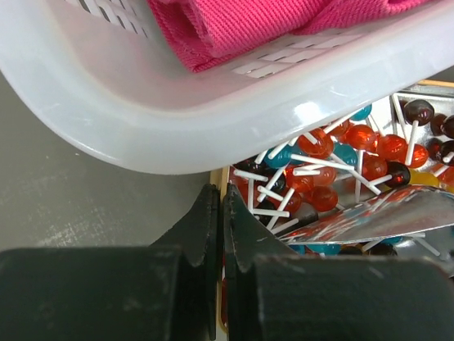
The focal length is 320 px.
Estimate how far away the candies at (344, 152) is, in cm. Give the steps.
True size ≈ 1.4 cm
Endpoints: (333, 144), (356, 161)
Size in pixels = √((356 - 333)² + (161 - 144)²) = 29 px
Depth = focal length × true size / size in pixels = 320 × 1.4 / 29 = 15.4 cm
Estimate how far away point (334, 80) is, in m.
0.07
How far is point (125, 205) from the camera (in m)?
0.17
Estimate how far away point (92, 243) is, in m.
0.17
